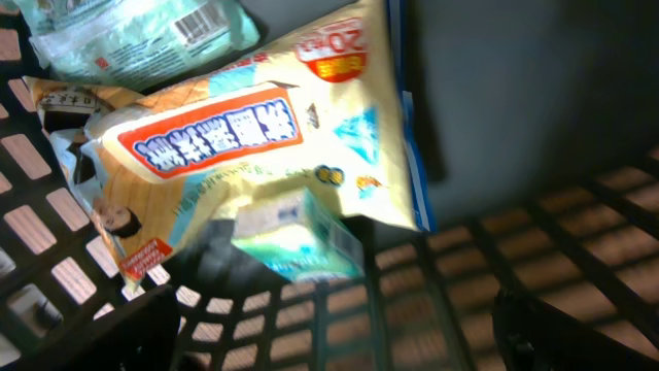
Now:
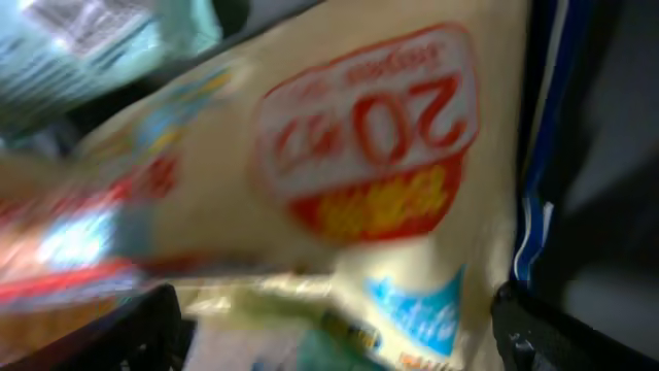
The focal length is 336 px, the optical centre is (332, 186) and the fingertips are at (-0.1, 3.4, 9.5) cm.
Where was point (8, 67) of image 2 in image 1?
[144, 54]
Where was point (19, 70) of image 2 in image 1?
[148, 56]
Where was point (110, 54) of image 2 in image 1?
[200, 47]
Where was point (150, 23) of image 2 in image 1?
[227, 32]
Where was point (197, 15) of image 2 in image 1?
[243, 32]
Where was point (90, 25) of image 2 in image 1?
[197, 32]
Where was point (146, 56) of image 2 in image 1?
[219, 48]
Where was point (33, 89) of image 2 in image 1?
[152, 64]
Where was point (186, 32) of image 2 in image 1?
[239, 39]
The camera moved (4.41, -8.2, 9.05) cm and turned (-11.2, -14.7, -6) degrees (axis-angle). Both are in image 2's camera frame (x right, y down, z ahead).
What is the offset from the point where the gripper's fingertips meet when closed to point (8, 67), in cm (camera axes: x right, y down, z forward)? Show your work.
In image 1: (144, 54)
Lens distortion: small
With the camera's turn undone = (144, 54) rotated by (11.2, 14.7, 6) degrees = (250, -26)
Disparity in x = 250 - 8 = 242 px
Pixels from centre = 250 - 332 = -82 px
Depth = (focal length × move right - pixels from centre × move ahead) / disparity = (336 × 4.41 - (-82) × 9.05) / 242 = (1481.76 - (-742.1)) / 242 = 2223.86 / 242 = 9.2 cm
Right of the camera = (x - centre x) × depth / focal length = (8 - 332) × 9.2 / 336 = -8.9 cm
Down from the camera = (y - centre y) × depth / focal length = (67 - 186) × 9.2 / 336 = -3.3 cm
From the fingertips = (right, down, depth) - fingertips = (-8.9, -3.3, 9.2) - (-0.1, 3.4, 9.5) = (-8.8, -6.7, -0.3) cm
Between the fingers? no
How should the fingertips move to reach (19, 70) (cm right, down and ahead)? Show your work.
In image 1: (148, 56)
Lens distortion: small
With the camera's turn undone = (148, 56) rotated by (11.2, 14.7, 6) degrees = (253, -24)
Disparity in x = 253 - 19 = 234 px
Pixels from centre = 253 - 332 = -79 px
Depth = (focal length × move right - pixels from centre × move ahead) / disparity = (336 × 4.41 - (-79) × 9.05) / 234 = (1481.76 - (-714.95)) / 234 = 2196.71 / 234 = 9.4 cm
Right of the camera ≈ -8.9 cm
Down from the camera ≈ -3.3 cm
From the fingertips = (right, down, depth) - fingertips = (-8.9, -3.3, 9.4) - (-0.1, 3.4, 9.5) = (-8.8, -6.7, -0.1) cm
Between the fingers? no
